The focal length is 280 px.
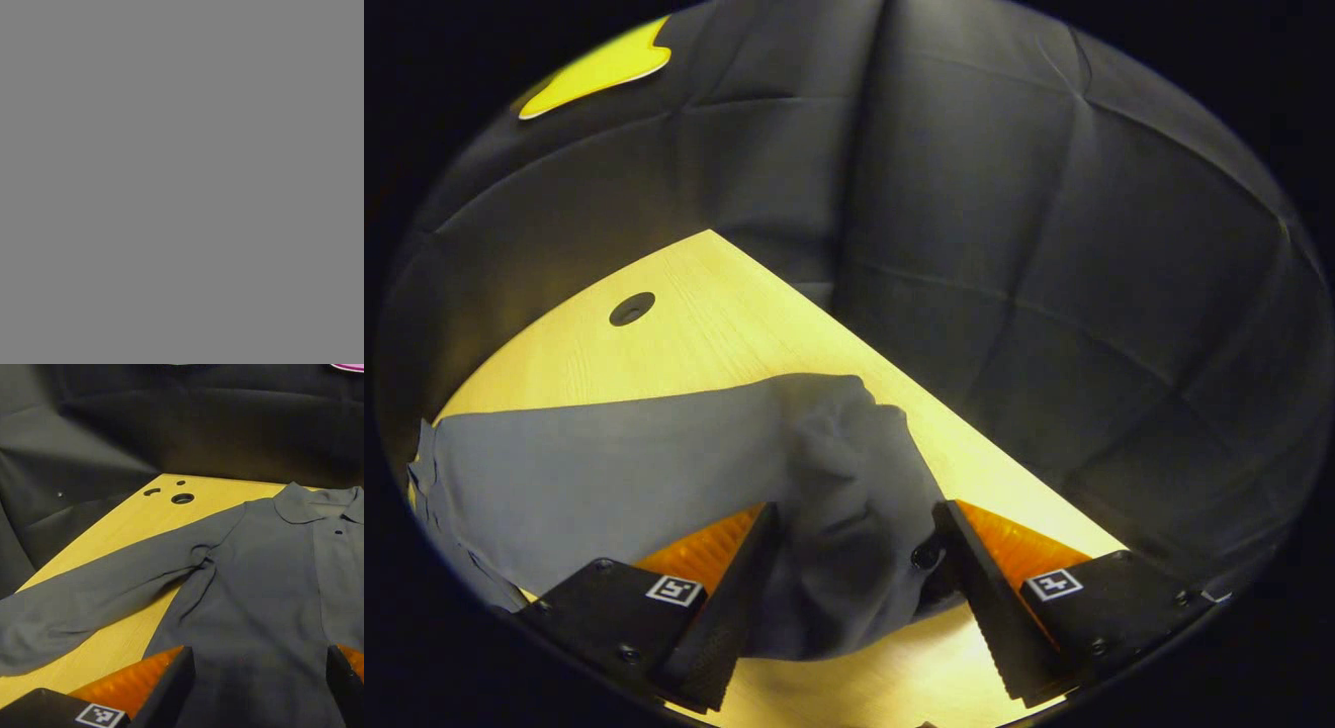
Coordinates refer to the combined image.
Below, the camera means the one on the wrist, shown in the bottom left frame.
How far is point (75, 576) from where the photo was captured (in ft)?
1.417

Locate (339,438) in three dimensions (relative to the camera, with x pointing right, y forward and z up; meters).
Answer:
(0.301, 0.449, 0.244)

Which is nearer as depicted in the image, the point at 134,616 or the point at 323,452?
the point at 134,616

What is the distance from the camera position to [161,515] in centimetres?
59.9

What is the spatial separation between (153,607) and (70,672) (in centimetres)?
15.2

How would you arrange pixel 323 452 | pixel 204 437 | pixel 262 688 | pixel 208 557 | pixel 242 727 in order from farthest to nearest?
pixel 204 437 > pixel 323 452 > pixel 208 557 > pixel 262 688 > pixel 242 727

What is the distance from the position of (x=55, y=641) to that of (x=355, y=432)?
2.115 ft

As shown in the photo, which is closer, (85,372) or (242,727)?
(242,727)

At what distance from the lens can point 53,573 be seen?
491 mm

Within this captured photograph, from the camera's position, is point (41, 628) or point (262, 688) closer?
point (262, 688)

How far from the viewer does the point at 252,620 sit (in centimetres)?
30.9

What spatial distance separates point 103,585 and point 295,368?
0.519m

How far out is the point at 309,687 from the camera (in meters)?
0.220

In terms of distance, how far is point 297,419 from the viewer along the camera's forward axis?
1.506 feet

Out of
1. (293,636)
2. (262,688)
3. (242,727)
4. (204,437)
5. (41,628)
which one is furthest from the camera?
(204,437)

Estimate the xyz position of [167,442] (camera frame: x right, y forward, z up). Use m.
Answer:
(-0.048, 0.652, 0.284)

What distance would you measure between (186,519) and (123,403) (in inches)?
14.30

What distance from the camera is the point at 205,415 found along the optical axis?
0.540 metres

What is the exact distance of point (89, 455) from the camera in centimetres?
73.6

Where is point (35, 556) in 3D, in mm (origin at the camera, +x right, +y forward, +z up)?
(-459, 780, -43)

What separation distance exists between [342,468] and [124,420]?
54.0cm

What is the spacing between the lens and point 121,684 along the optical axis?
11.5 cm

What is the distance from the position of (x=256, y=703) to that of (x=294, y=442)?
1.745ft
